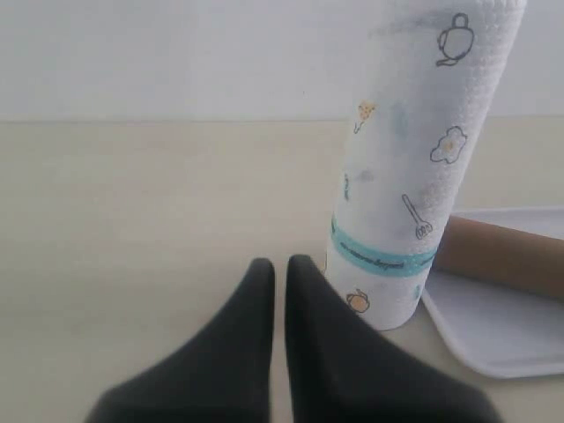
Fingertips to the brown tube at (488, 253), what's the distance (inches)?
12.2 inches
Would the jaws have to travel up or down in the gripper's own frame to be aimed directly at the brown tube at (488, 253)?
down
